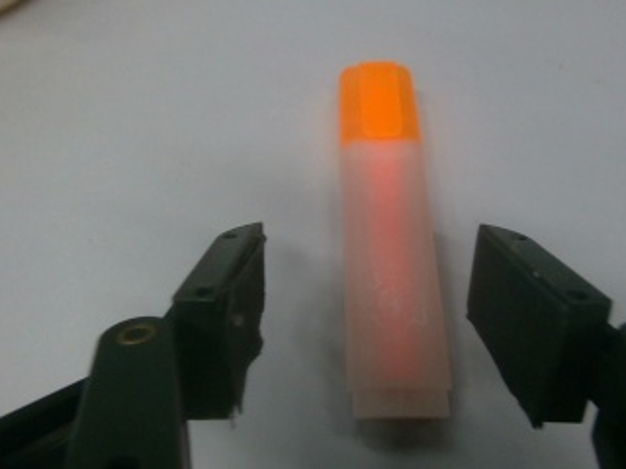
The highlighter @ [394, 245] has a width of 26 mm.
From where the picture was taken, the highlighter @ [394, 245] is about 120 mm away.
